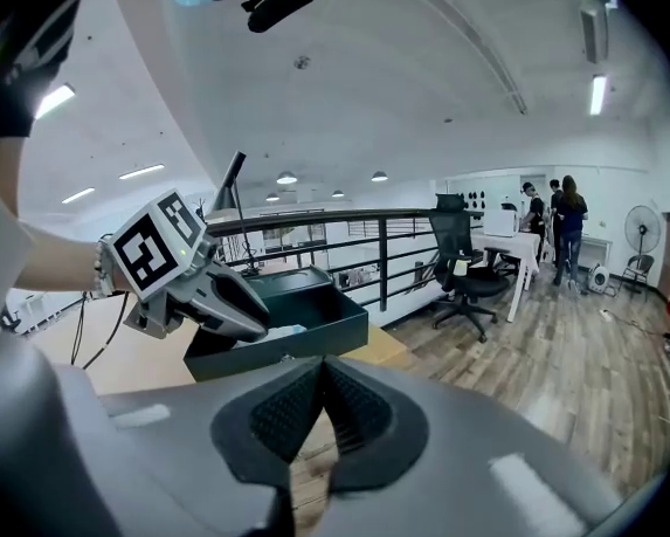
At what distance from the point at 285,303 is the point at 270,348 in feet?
0.402

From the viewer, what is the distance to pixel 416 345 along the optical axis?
50.19 inches

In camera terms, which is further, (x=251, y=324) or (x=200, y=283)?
(x=251, y=324)

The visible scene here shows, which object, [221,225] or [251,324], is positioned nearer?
[251,324]

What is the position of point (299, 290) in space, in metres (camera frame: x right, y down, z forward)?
(-0.066, 0.042, 0.324)

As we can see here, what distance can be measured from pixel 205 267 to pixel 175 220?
0.242ft

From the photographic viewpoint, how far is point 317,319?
35.0cm

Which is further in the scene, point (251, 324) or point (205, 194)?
point (205, 194)

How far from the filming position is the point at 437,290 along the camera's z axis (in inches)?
77.96

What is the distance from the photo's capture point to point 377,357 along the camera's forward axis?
0.785 ft

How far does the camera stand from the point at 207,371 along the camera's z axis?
0.552ft

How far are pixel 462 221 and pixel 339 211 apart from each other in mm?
1247

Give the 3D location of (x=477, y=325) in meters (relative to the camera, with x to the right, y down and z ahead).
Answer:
(1.210, 0.479, 1.234)

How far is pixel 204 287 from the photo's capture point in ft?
0.550

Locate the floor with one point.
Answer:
[558, 356]

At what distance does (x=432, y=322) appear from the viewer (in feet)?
5.051

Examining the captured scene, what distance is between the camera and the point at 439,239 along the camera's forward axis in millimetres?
1450

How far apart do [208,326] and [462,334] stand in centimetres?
178.2
